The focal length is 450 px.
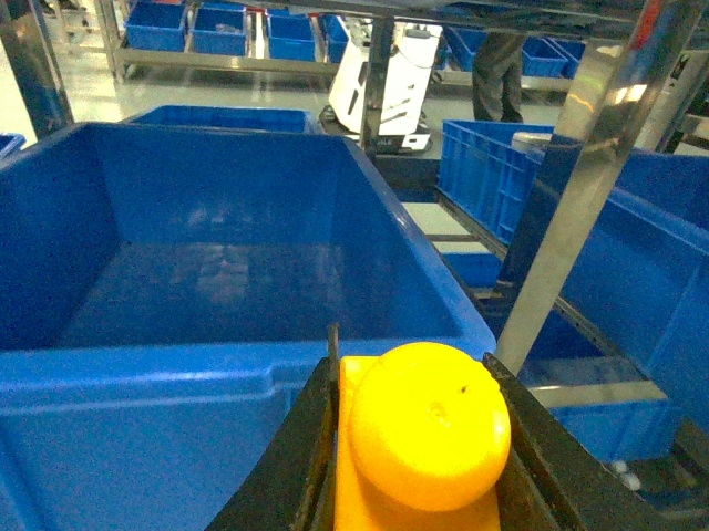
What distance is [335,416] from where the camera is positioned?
81 millimetres

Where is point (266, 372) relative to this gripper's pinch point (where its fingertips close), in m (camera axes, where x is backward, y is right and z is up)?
(-0.100, -0.052, -0.021)

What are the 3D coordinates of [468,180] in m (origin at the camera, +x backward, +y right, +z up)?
(-0.958, 0.223, 0.204)

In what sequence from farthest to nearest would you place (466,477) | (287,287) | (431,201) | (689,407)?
(431,201) → (287,287) → (689,407) → (466,477)

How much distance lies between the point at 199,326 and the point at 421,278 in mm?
305

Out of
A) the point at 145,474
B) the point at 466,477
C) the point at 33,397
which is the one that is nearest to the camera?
the point at 466,477

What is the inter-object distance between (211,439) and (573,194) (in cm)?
28.3

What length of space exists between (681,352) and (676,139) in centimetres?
89.4

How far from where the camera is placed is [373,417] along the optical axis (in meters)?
0.070

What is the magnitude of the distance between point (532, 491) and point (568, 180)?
0.290 m

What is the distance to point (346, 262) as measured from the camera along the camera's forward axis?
56.6 cm

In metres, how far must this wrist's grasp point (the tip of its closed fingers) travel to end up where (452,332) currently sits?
0.157

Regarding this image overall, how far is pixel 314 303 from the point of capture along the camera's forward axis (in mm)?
559

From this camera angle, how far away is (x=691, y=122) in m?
1.057

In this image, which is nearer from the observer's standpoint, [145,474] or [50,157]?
[145,474]

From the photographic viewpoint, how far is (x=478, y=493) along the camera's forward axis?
0.068 meters

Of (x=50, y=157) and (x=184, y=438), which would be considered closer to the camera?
(x=184, y=438)

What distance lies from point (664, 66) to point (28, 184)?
523mm

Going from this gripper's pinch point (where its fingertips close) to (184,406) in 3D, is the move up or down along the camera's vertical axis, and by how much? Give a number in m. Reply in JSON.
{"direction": "down", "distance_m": 0.035}

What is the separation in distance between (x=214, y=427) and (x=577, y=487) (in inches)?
7.04

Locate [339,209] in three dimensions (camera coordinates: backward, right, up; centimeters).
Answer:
(-61.8, -3.4, 9.1)

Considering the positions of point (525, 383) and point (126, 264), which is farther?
point (126, 264)

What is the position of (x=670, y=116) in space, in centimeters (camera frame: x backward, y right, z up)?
(-109.6, 75.8, 39.4)

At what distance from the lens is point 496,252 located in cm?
86.5

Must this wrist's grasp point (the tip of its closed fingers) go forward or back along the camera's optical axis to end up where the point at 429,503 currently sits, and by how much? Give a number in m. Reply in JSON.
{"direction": "back", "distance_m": 0.033}

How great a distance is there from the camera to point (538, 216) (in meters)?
0.346

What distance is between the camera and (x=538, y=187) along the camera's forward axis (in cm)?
34.2
